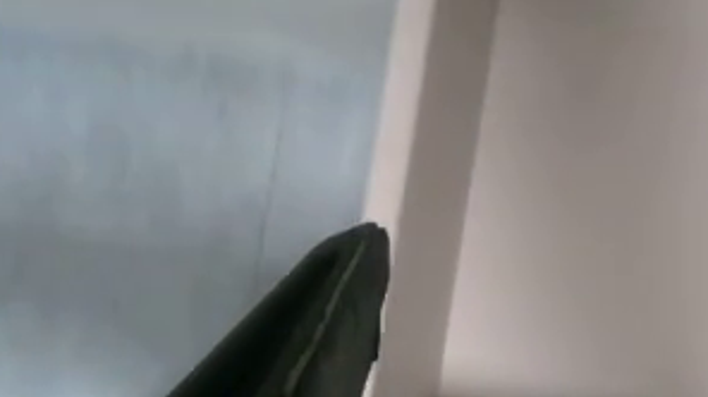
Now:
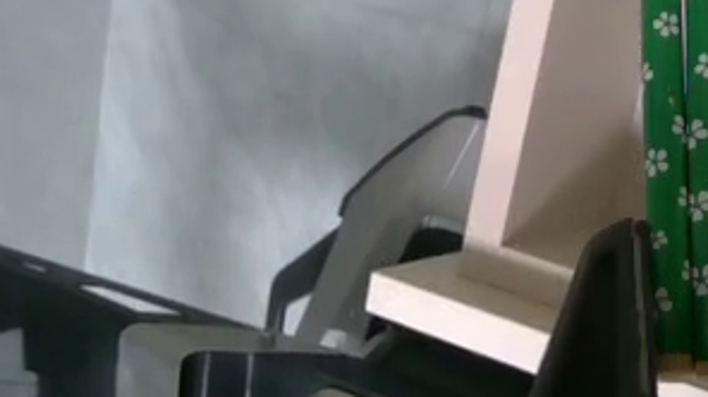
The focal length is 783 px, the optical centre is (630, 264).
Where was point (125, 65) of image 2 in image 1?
out of view
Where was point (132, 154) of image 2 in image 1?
out of view
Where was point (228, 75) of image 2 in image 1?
out of view
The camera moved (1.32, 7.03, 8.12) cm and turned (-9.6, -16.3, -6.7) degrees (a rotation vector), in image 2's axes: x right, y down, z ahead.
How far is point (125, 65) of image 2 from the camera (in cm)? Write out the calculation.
Same point in image 1: out of view, so can't triangulate
Depth by eye ≈ 102.7 cm
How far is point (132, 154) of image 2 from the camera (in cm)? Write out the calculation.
Same point in image 1: out of view, so can't triangulate
Depth by eye ≈ 105.8 cm
